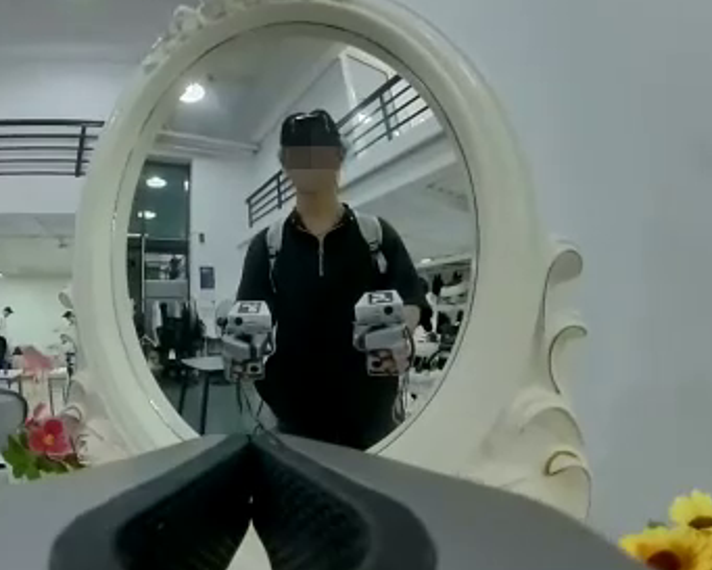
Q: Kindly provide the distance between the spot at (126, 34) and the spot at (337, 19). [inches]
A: 197.2 in.
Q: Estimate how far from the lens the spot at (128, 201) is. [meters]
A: 0.370 m.
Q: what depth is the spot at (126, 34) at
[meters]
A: 2.851 m.
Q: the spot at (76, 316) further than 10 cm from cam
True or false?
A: True.
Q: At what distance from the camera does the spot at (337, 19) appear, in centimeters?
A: 32.5 cm.
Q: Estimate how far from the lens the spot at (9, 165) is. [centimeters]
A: 205.1 cm.
